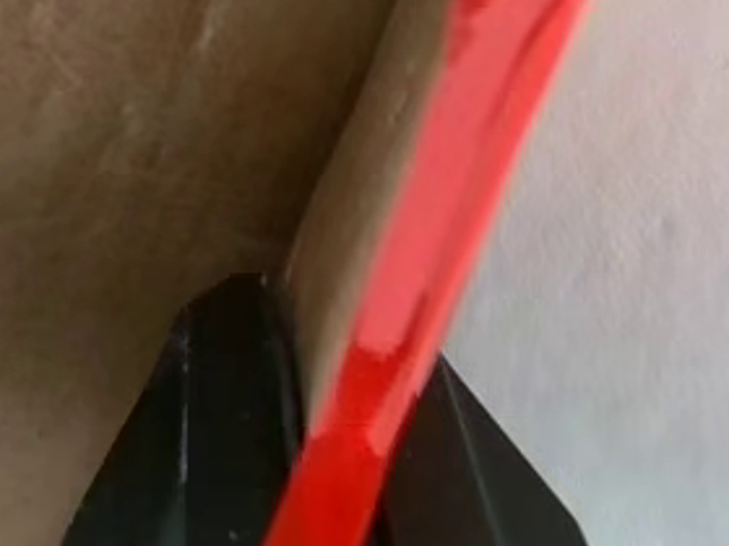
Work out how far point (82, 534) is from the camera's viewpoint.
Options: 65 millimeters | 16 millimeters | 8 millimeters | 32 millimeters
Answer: 65 millimeters
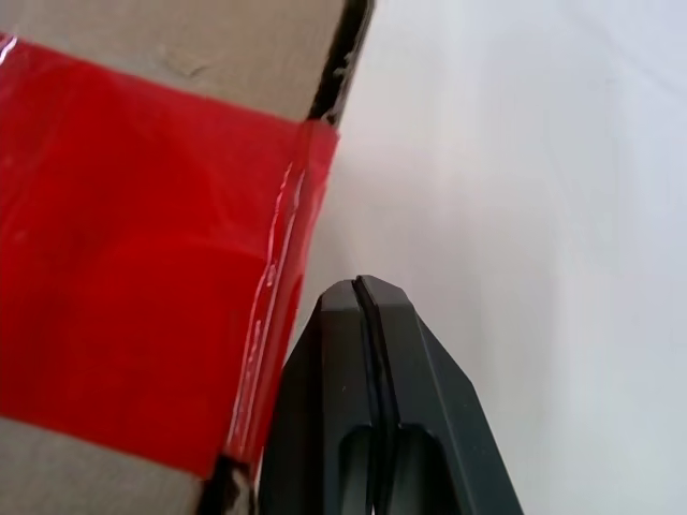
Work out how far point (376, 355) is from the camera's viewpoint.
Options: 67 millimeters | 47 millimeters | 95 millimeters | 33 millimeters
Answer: 67 millimeters
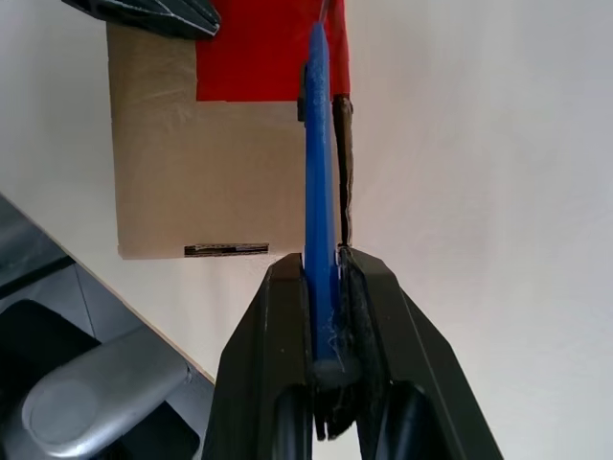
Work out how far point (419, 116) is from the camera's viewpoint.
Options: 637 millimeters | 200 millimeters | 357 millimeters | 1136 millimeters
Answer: 200 millimeters
